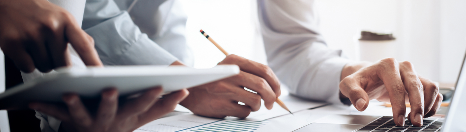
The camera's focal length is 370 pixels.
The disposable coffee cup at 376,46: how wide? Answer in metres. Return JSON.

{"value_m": 0.093}

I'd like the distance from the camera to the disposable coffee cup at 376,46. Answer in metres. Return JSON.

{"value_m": 0.889}

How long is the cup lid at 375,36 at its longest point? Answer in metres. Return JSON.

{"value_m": 0.083}

